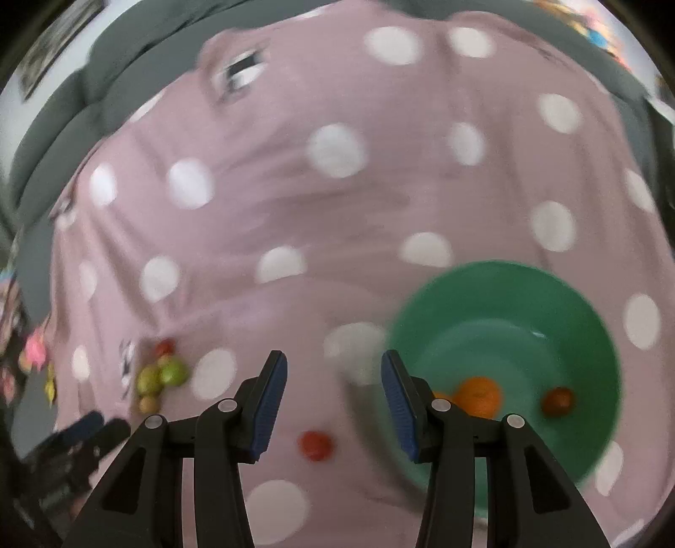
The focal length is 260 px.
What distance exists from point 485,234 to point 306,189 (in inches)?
9.93

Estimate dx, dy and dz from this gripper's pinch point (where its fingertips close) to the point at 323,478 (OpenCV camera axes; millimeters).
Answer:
(-12, 124, 50)

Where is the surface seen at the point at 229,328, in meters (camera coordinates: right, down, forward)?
(-0.140, 0.051, 0.320)

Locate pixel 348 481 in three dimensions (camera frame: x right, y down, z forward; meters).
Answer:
(0.009, 0.144, 0.156)

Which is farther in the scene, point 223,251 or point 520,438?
point 223,251

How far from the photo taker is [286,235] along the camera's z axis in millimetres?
352

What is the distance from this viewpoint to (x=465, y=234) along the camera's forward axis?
32.8 centimetres

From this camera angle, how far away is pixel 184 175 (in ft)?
0.92

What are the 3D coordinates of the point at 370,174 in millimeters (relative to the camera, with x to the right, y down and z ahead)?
(44, -148, 312)

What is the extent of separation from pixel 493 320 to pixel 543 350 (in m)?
0.07

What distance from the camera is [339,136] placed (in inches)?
10.89

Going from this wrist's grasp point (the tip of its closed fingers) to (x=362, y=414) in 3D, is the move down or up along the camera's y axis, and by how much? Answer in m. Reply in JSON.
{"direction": "down", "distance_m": 0.068}

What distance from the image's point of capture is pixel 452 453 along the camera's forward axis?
0.179 ft

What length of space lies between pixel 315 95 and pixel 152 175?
24.6cm

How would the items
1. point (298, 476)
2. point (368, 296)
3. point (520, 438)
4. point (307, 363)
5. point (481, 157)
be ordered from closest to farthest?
point (520, 438), point (298, 476), point (307, 363), point (368, 296), point (481, 157)

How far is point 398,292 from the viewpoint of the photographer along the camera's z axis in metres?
0.29

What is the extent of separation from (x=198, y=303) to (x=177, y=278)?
6.7 centimetres

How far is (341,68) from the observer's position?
0.752ft

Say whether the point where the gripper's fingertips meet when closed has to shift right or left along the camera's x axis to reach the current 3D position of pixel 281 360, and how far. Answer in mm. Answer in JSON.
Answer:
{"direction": "left", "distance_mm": 24}

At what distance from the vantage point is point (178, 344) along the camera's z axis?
1.058 feet

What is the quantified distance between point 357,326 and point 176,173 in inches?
12.07

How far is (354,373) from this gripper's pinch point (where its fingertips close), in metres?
0.10

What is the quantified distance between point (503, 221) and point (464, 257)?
82mm

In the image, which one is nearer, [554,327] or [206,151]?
[554,327]

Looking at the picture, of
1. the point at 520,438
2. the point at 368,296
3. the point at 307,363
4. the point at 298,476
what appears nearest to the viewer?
the point at 520,438

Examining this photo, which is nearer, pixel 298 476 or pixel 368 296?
pixel 298 476

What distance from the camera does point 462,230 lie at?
33.0 cm
